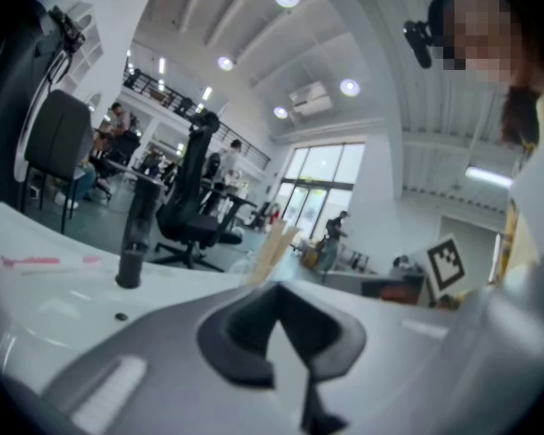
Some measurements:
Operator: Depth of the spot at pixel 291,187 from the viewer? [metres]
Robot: 5.534 metres
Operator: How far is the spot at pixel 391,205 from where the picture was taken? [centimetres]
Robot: 275.2 centimetres
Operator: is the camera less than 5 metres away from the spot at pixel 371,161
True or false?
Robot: true
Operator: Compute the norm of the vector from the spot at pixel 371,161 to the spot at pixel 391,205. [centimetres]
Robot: 147.6 centimetres
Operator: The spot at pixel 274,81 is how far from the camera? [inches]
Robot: 161.8 inches
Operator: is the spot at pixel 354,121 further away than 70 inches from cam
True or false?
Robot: true
